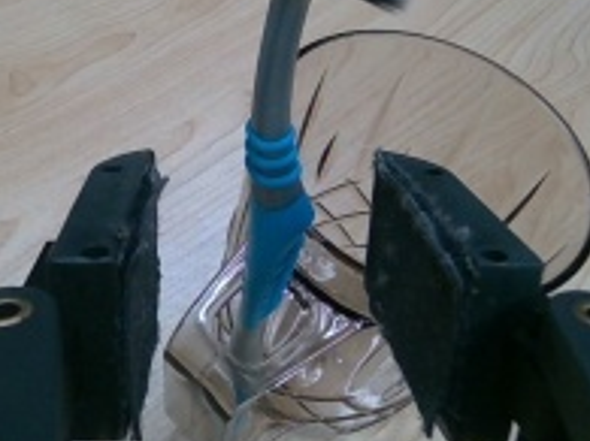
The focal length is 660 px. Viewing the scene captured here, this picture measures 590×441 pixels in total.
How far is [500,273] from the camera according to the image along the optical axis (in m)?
0.08

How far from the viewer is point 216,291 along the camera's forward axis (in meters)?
0.13

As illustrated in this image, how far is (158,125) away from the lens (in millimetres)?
263

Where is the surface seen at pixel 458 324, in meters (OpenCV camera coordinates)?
(0.018, 0.012, 0.079)

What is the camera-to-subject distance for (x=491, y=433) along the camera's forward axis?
8.4cm

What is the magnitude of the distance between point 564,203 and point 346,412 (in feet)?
0.27

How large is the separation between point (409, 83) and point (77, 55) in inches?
6.27

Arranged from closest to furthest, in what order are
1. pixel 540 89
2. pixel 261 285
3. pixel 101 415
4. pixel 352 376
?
pixel 101 415 → pixel 261 285 → pixel 352 376 → pixel 540 89

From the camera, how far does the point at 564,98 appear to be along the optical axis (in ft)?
1.09

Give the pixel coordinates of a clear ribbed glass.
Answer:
(488, 143)

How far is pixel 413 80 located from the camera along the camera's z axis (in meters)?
0.18

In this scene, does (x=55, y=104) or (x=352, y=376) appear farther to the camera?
(x=55, y=104)

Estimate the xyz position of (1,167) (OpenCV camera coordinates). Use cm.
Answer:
(-11.0, -2.0, 23.3)

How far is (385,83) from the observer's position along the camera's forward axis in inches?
7.13

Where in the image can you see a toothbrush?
(273, 182)

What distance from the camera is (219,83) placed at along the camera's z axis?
284 millimetres

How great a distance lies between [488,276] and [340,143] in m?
0.13

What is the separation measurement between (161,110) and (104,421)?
204mm

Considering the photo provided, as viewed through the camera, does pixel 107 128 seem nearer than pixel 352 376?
No
